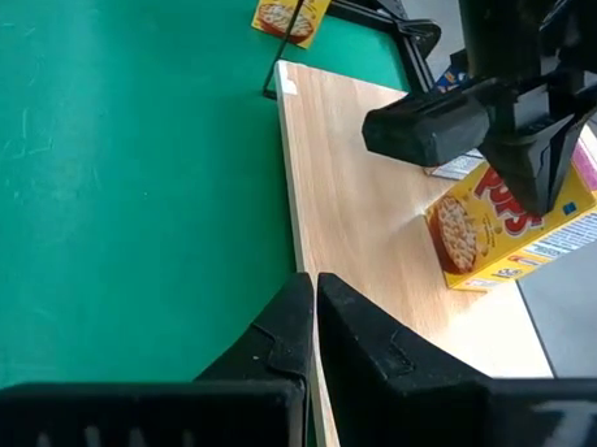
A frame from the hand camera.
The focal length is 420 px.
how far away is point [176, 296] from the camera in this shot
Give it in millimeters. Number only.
287
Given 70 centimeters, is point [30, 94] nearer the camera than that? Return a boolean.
true
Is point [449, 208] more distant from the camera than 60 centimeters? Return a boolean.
false
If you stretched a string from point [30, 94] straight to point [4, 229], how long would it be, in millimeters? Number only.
129
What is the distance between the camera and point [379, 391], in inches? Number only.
2.4
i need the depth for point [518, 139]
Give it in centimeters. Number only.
21.2
